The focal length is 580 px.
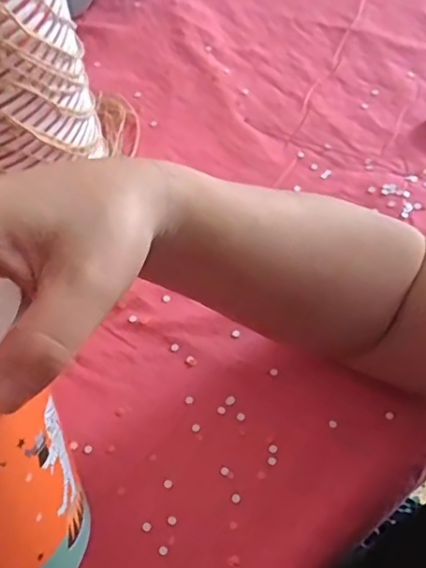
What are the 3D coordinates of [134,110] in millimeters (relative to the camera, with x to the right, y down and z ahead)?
(-71, -143, 535)

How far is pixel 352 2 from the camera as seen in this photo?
0.627 metres

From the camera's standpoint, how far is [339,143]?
517 mm

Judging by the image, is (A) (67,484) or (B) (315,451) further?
(B) (315,451)

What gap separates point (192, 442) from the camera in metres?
0.367

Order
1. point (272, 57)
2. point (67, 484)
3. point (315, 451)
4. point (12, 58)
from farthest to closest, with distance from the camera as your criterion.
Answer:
point (272, 57), point (315, 451), point (12, 58), point (67, 484)

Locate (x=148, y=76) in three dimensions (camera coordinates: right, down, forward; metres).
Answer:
(-0.061, -0.180, 0.565)

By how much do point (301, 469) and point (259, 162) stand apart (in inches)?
10.23

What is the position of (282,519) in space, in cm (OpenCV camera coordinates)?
(4.3, 14.7, 34.1)

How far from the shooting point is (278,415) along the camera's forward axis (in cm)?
37.7

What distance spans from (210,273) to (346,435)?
16.4 cm

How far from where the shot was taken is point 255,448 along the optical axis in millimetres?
364

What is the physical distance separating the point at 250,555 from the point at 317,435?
0.292 feet

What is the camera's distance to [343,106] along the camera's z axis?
544 mm

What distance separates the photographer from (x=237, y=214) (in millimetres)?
274

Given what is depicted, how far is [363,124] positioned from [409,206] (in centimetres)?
9.9

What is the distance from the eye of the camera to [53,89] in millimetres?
370

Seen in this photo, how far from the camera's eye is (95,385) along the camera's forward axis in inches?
15.24

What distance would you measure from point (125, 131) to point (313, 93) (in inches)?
6.56

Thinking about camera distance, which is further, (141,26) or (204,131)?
(141,26)

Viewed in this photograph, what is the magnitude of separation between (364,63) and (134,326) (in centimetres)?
33.3

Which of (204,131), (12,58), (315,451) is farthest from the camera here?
(204,131)

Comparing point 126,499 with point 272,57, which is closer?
point 126,499
